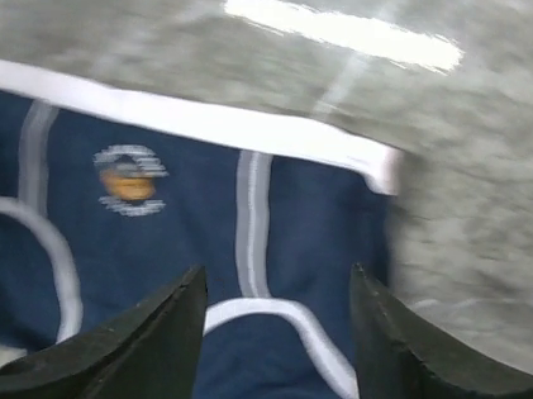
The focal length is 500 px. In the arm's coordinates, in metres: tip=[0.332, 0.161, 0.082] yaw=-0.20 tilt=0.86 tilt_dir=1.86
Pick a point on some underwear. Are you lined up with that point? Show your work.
Underwear: pixel (169, 234)
Going straight down, the gripper lands at: (352, 244)
Offset right in the image ≈ -0.095 m
Offset up in the image ≈ -0.003 m
Image right, in the arm's axes = (cos(yaw), sin(yaw)) = (cos(-0.20), sin(-0.20)) = (0.980, -0.199)
Image up, in the arm's axes = (-sin(yaw), cos(yaw)) = (0.199, 0.980)
Move = offset right × image right + offset up × image up = -0.095 × (0.980, -0.199) + (-0.003) × (0.199, 0.980) = (-0.094, 0.016) m
Target = tip + move = (0.332, 0.161) + (-0.094, 0.016) = (0.238, 0.177) m
Distance to move = √((-0.094)² + 0.016²) = 0.095 m
Lined up (within 0.02 m)? 0.095 ≥ 0.02, so no
